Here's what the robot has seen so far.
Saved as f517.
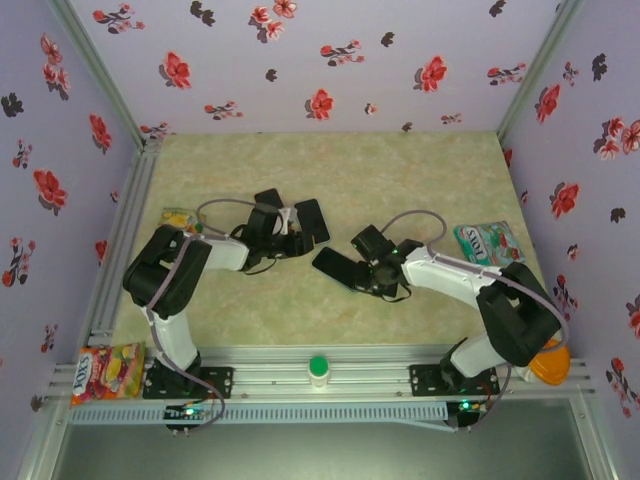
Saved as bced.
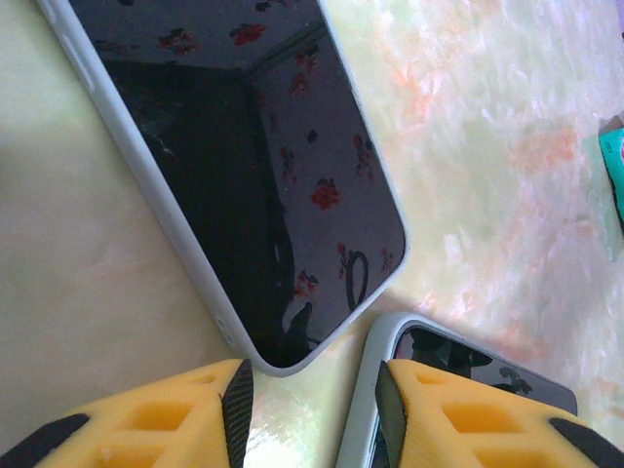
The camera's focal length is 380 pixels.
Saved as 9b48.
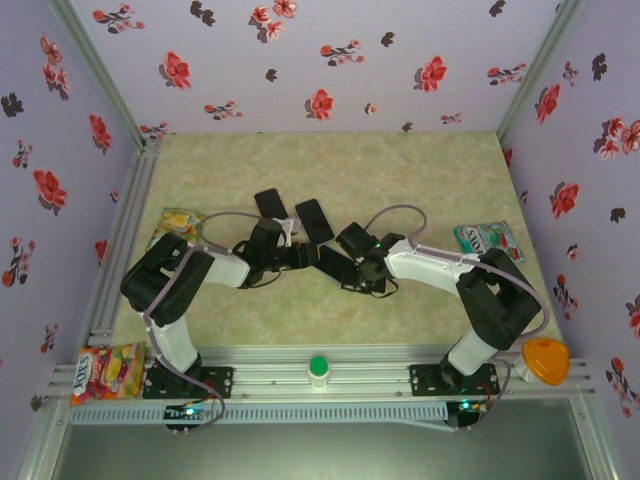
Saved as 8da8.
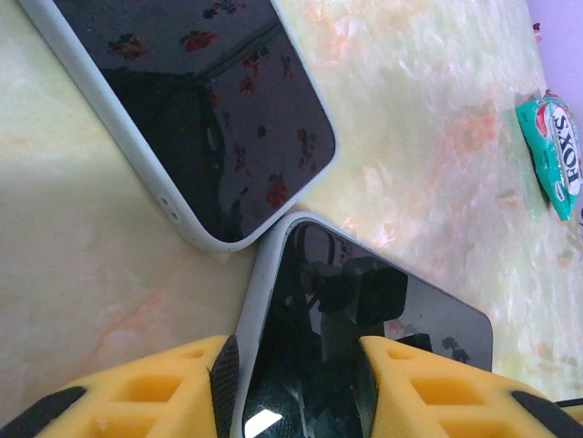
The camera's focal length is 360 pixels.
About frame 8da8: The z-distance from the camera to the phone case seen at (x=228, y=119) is 10.4 centimetres.
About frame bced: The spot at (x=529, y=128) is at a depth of 25.3 centimetres.
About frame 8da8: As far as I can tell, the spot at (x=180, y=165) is 9.2 centimetres from the camera.
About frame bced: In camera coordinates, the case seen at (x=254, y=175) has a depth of 9.7 centimetres.
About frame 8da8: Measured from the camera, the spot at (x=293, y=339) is 10.9 centimetres away.
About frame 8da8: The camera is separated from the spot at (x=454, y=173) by 23.7 centimetres.
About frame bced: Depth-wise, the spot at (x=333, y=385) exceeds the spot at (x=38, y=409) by 4.8 centimetres.
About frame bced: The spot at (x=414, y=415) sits 6.6 centimetres from the camera.
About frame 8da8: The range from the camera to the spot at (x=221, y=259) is 10.8 centimetres.
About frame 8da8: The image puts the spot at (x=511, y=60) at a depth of 40.0 centimetres.
